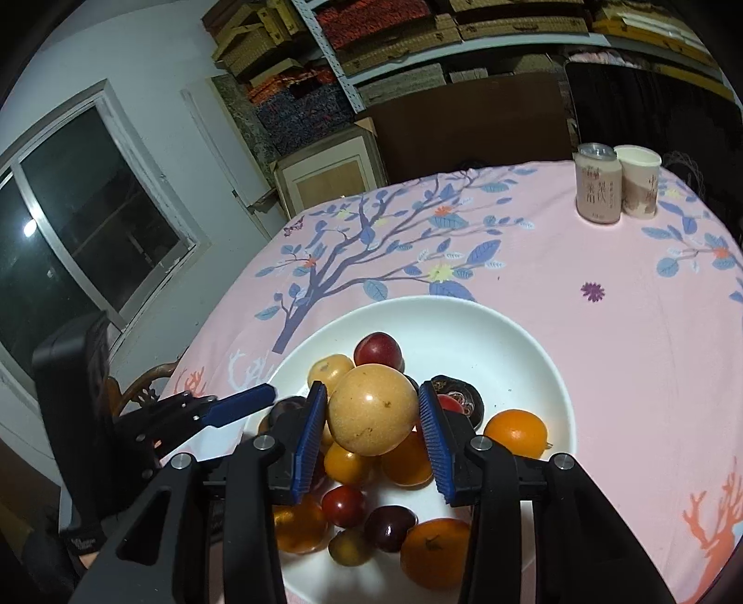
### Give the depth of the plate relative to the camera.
22.8 centimeters

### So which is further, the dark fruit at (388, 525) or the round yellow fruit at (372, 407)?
The dark fruit

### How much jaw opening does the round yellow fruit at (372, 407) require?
3.5 centimeters

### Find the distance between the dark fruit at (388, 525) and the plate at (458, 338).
15.2 centimeters

